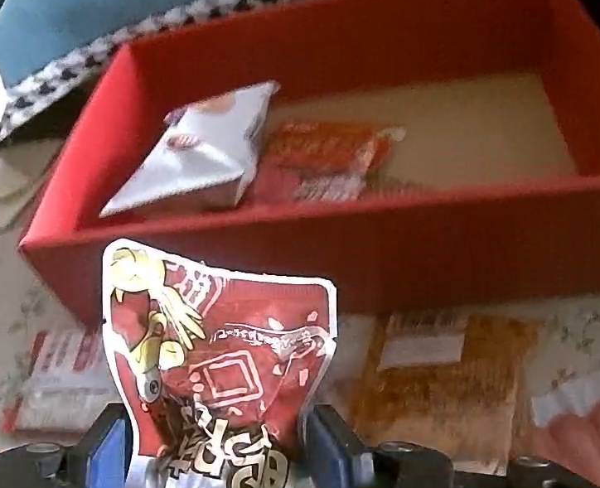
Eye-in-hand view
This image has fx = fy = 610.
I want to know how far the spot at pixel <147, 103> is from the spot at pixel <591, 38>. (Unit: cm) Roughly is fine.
28 cm

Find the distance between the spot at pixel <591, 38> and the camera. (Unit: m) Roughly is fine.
0.28 m

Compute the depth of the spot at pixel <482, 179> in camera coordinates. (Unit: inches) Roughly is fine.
13 in

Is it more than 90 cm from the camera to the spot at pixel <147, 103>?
no

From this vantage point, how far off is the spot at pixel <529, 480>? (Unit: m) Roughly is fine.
0.08 m

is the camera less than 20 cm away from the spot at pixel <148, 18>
no

